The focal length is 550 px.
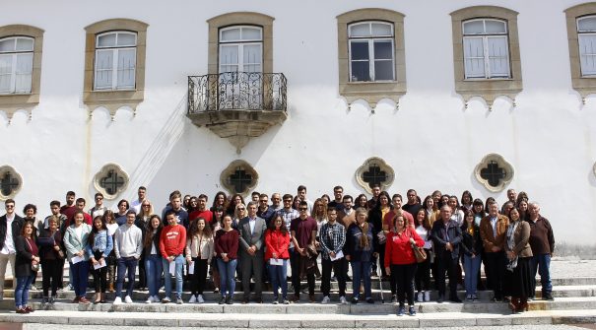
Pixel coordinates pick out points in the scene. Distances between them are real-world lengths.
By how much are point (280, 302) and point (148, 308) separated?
1.96 m

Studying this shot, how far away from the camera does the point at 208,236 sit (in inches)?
331

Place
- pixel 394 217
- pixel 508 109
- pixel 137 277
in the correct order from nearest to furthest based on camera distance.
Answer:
1. pixel 394 217
2. pixel 137 277
3. pixel 508 109

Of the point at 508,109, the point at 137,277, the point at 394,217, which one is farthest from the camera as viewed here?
the point at 508,109

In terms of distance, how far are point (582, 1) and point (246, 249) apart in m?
9.62

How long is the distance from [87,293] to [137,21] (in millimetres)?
6757

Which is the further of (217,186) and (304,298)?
(217,186)

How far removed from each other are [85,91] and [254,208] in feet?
21.2

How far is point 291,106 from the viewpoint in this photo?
1219 centimetres

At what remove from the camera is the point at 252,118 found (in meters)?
11.7

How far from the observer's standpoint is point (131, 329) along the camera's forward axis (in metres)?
7.54

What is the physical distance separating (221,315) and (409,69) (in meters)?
7.06

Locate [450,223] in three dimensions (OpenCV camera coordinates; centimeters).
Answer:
(224, 85, 802)

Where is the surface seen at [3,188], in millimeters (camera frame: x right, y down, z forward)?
(-6768, 543, 12578)

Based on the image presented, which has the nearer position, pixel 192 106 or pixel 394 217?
pixel 394 217

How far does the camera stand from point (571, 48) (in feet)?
39.8

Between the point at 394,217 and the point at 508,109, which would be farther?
the point at 508,109

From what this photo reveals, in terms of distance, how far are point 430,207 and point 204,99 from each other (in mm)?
5848

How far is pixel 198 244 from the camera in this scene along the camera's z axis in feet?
27.4

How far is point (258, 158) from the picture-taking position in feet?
39.7

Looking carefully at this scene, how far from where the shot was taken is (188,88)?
485 inches

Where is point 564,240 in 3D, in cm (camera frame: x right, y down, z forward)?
(569, 162, 1167)

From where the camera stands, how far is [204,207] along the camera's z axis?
8875 mm
